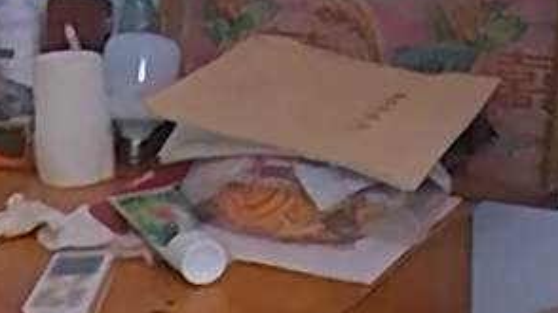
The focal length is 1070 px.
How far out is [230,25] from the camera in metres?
1.062

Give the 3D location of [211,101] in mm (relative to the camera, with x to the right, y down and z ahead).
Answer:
(-62, -51, 995)

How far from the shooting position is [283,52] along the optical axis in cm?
102.7

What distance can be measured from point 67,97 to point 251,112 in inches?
8.19

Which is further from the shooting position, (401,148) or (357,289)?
(401,148)

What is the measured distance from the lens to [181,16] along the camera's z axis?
3.519 feet

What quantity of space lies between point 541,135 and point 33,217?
16.87 inches

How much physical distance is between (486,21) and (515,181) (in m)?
0.145

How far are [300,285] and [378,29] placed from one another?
0.965 feet

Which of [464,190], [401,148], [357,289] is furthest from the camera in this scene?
[464,190]

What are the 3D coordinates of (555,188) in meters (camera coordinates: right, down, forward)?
(0.237, 0.028, 0.903)

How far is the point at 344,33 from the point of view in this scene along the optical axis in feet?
3.304

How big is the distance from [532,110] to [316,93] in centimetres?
19.4

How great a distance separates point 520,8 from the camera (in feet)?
3.007

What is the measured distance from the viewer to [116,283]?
0.805 metres

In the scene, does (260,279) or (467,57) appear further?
(467,57)

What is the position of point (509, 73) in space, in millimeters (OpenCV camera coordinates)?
(202, -73, 925)

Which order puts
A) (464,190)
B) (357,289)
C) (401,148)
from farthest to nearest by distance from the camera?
1. (464,190)
2. (401,148)
3. (357,289)

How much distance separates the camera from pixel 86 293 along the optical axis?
2.485 feet

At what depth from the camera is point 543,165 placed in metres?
0.909

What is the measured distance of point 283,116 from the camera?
3.110 ft

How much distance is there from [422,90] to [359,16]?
0.113 m
